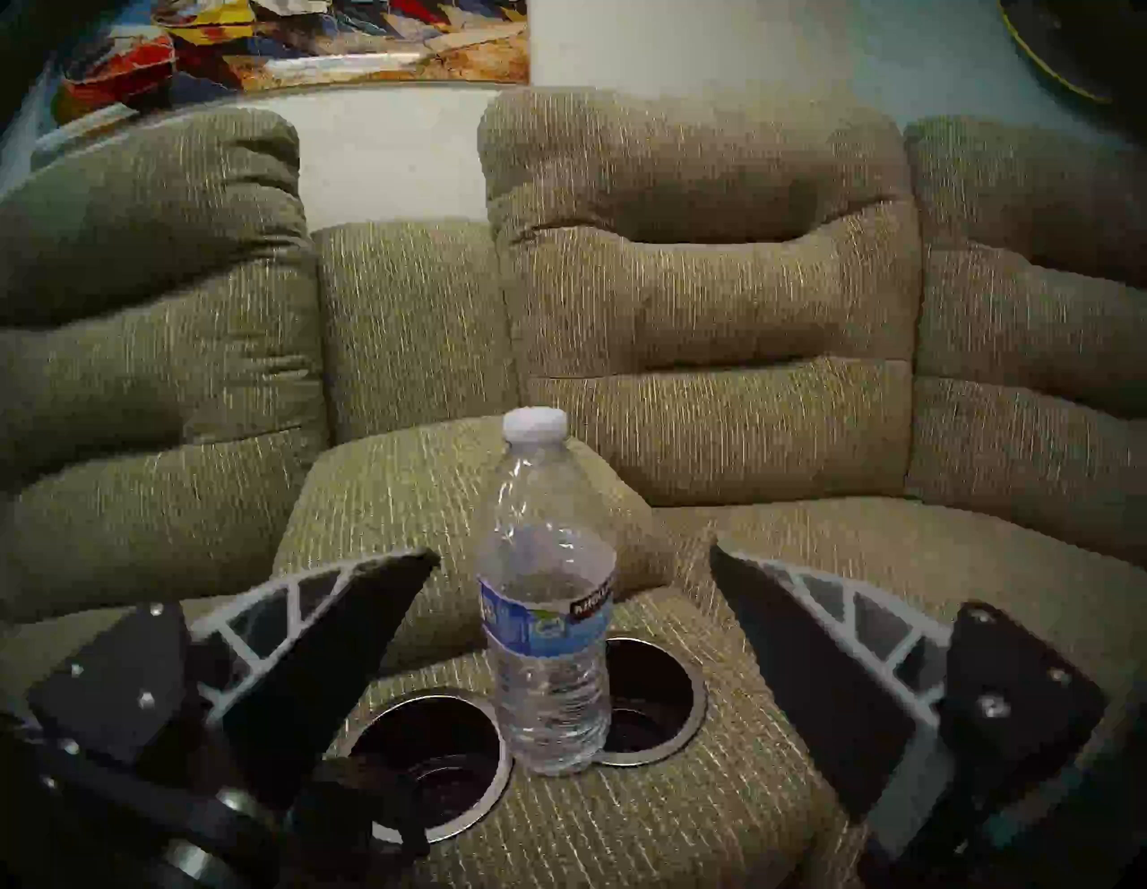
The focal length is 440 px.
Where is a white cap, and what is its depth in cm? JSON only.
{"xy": [527, 424], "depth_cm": 17.9}
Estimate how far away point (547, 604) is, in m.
0.177
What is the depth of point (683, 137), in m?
0.598
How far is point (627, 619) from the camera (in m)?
0.337
